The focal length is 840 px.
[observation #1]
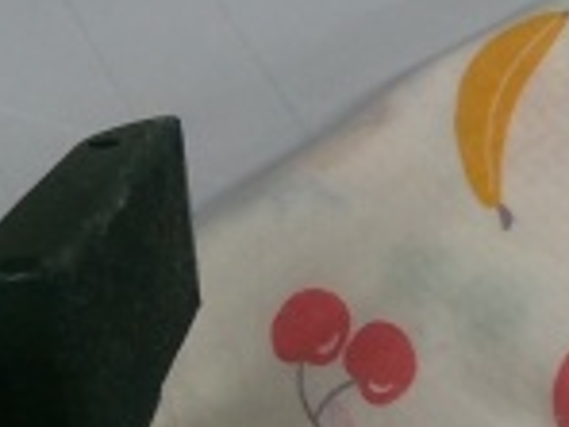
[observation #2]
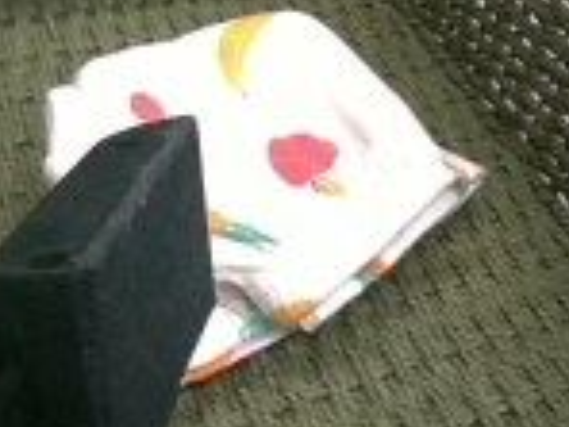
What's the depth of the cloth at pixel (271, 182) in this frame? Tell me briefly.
Looks like 31.1 cm.
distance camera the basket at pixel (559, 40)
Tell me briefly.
Around 30.9 cm.
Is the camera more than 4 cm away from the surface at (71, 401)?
yes
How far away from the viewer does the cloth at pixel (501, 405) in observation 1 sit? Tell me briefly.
The depth is 15.3 cm.
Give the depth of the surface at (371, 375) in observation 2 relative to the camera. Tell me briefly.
About 27.8 cm.
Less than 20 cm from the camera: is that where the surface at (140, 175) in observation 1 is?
yes
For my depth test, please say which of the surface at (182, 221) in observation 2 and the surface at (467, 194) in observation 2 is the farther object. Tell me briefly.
The surface at (467, 194) in observation 2 lies farther out.
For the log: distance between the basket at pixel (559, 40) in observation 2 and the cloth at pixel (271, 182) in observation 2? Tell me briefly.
My estimate is 12.2 cm.
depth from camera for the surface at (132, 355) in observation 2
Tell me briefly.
Close to 8.8 cm.
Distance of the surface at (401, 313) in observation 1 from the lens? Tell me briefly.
Maybe 15.9 cm.
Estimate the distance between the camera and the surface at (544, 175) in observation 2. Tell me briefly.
I'd estimate 34.3 cm.
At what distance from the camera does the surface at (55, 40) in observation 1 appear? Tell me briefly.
Approximately 19.6 cm.
